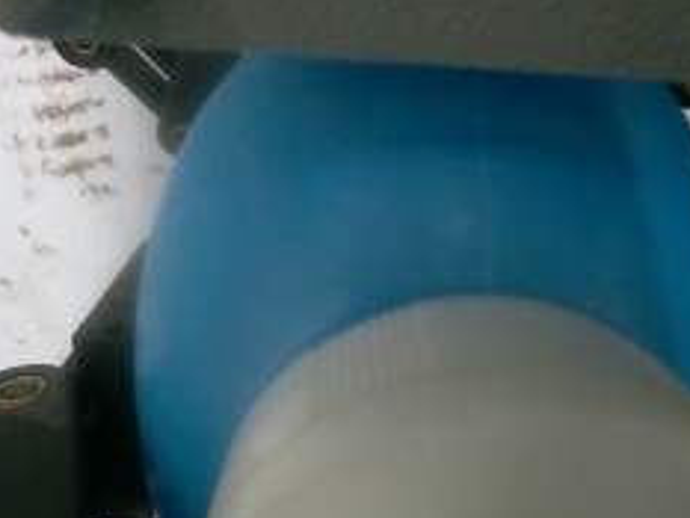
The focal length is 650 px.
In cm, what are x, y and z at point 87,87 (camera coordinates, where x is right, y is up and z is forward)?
(-9.7, 6.5, 23.7)

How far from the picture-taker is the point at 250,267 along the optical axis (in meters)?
0.075

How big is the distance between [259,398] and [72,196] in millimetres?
210

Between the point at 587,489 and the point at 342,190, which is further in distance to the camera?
the point at 342,190

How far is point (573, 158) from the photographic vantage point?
0.240 ft

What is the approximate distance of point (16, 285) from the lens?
265 millimetres

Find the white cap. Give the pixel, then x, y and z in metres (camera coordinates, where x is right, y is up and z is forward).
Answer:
[516,472], at (0.013, -0.017, 0.052)

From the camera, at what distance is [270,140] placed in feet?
0.246

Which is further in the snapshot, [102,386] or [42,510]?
[102,386]

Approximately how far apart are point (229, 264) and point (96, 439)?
3.4 centimetres

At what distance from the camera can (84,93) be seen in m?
0.238

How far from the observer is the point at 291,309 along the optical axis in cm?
7.3

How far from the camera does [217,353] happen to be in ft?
0.253

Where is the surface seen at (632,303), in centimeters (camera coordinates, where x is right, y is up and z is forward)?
(3.2, -0.5, 7.3)

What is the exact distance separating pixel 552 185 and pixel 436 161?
0.013 meters

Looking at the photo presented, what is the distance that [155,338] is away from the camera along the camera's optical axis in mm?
83

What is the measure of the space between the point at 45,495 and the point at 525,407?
0.050 m
